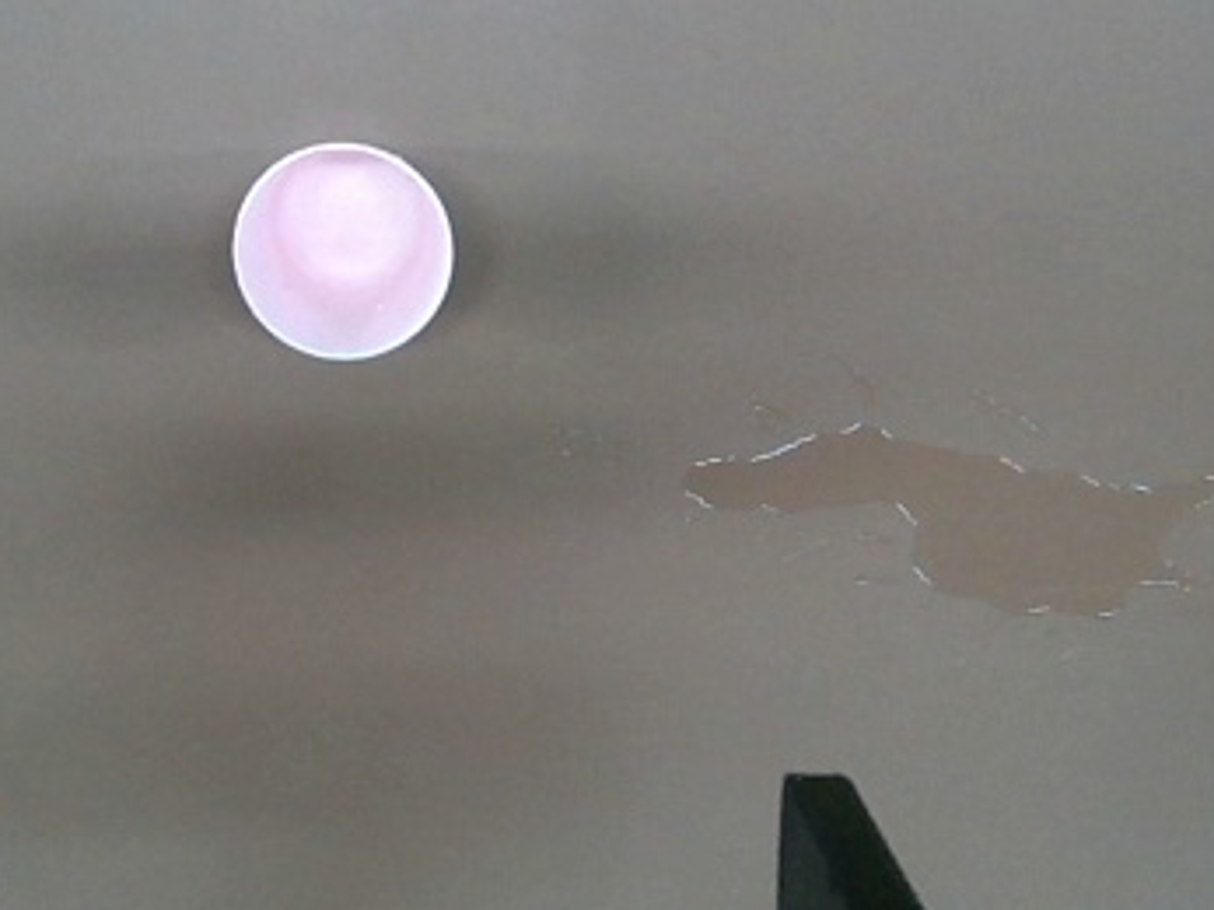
I'd like to know the width of the pink cup at column 341, row 250. Answer: Approx. 84 millimeters.
How far into the scene is the pink cup at column 341, row 250, counting from the camera? Answer: Approx. 550 millimeters.
